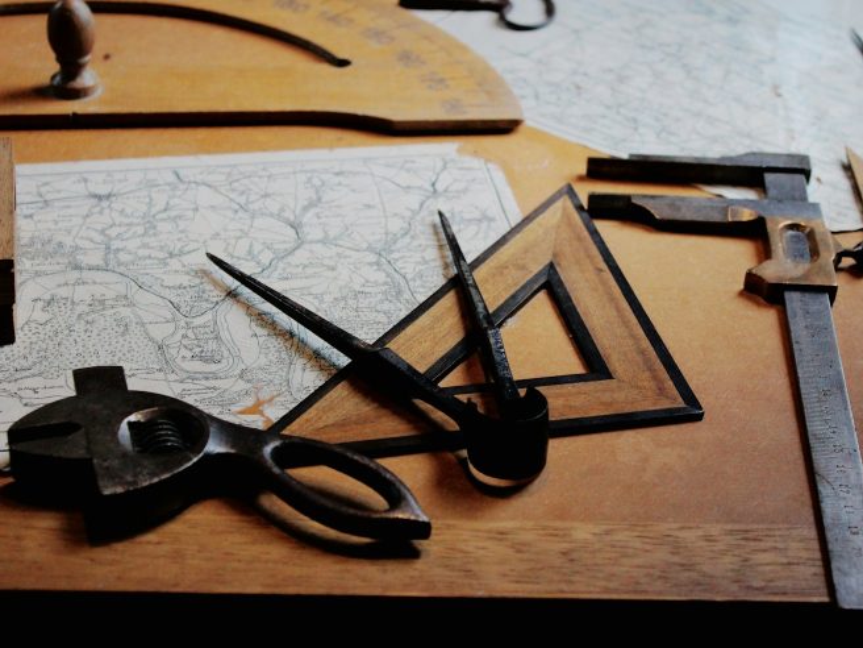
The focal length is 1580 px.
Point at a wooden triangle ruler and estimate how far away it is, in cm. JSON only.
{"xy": [508, 289], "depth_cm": 81.4}
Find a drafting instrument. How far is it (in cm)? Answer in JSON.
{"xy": [805, 323], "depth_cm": 80.6}
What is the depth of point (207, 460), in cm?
66.7
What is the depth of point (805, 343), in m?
0.793
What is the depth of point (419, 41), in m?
1.061
